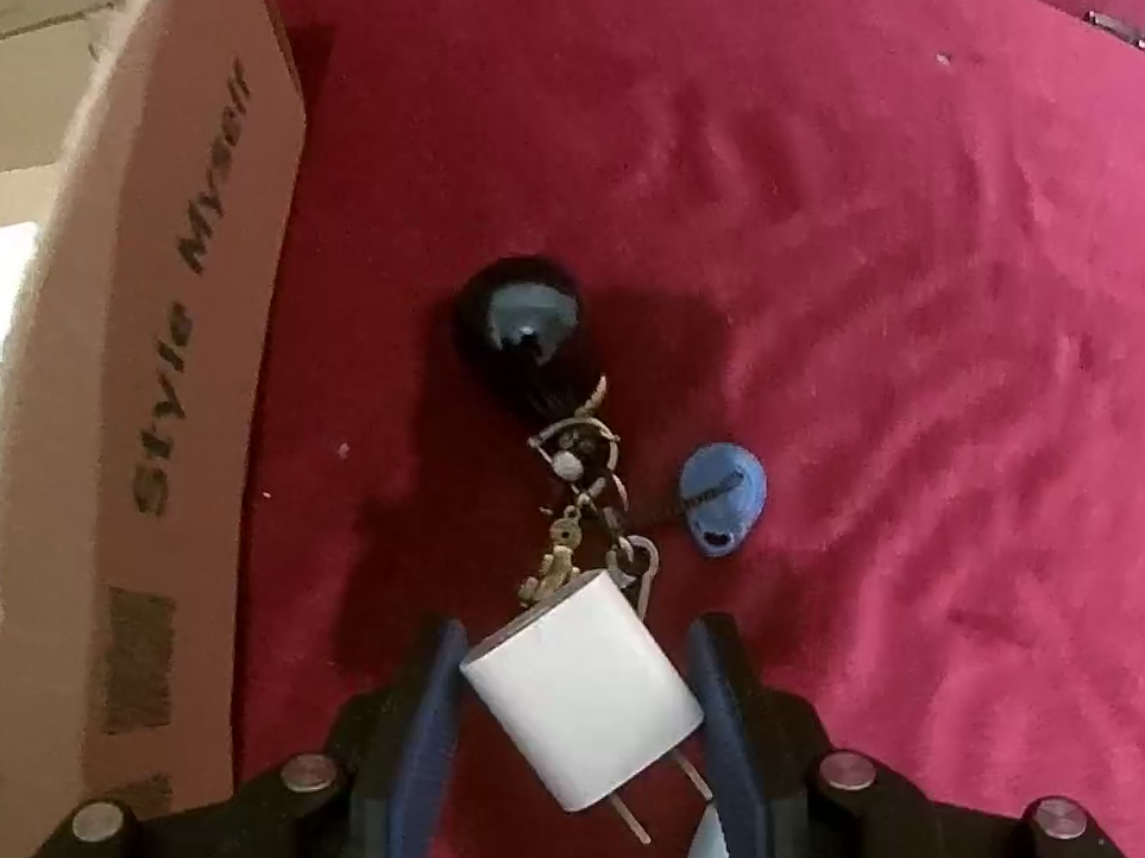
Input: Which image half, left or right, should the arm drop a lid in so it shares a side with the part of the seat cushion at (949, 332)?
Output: right
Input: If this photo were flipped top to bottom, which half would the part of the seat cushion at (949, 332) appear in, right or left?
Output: right
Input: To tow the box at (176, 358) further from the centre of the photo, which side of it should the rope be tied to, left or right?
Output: left
